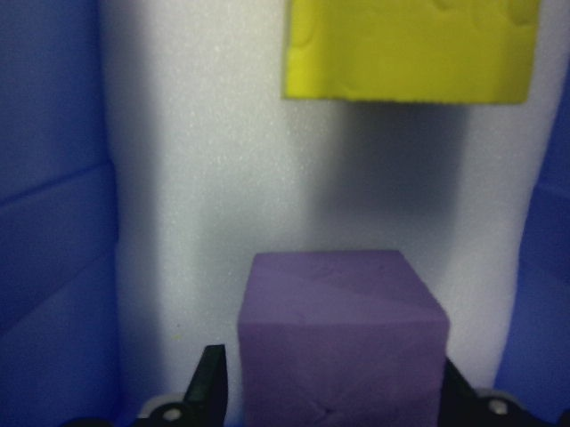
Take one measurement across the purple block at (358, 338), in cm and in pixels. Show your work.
True span: about 6.0 cm
Edge pixels: (239, 338), (447, 338)
Span in pixels = 447 - 239 = 208 px
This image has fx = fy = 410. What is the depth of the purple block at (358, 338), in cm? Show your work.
Depth = focal length * true span / span in pixels = 410 * 6.0 / 208 = 11.8 cm
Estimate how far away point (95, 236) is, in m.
0.155
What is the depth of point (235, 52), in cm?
15.9
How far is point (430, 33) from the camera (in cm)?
10.1
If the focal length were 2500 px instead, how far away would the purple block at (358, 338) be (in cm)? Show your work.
Depth = focal length * true span / span in pixels = 2500 * 6.0 / 208 = 72.1 cm
